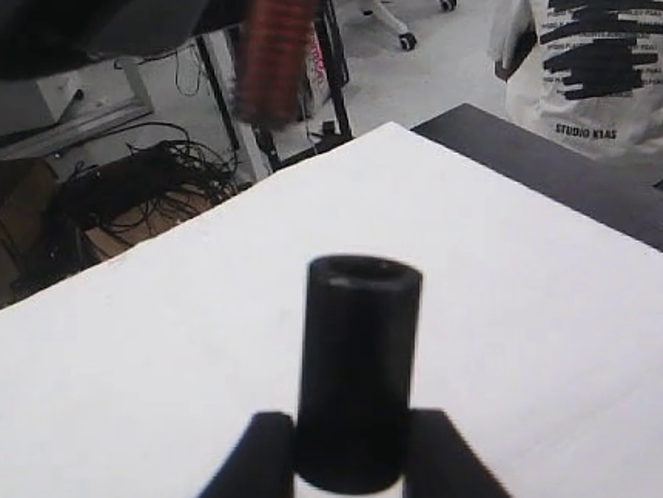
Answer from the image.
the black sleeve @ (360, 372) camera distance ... 4 in
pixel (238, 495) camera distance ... 3 in
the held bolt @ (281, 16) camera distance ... 4 in
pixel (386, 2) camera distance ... 125 in
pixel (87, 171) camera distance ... 85 in
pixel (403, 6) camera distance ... 125 in
